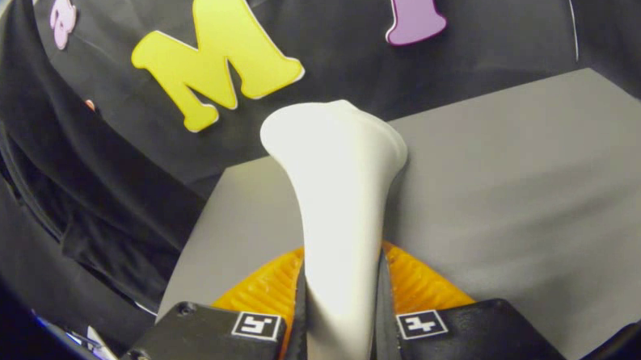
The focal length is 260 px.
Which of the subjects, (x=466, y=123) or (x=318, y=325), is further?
(x=466, y=123)

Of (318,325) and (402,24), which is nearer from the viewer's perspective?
(318,325)

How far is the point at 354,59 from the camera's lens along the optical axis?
0.529 m

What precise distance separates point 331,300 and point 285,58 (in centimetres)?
55.9

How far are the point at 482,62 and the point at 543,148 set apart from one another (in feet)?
1.656

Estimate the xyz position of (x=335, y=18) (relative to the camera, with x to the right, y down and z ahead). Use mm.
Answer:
(24, -387, 449)

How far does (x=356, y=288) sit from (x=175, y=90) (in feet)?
2.308

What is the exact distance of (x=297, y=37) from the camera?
0.482m

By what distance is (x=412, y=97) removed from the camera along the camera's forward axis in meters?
0.606

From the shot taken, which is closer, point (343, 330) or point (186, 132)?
point (343, 330)

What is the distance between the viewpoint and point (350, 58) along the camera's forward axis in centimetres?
52.7

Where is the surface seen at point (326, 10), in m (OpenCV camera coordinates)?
(0.004, -0.403, 0.432)

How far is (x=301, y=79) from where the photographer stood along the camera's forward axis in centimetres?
56.5

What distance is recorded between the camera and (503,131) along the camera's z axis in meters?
0.179

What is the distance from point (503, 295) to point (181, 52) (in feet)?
2.386

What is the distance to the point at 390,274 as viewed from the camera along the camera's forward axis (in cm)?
11.0

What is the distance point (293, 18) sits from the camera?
1.461 ft
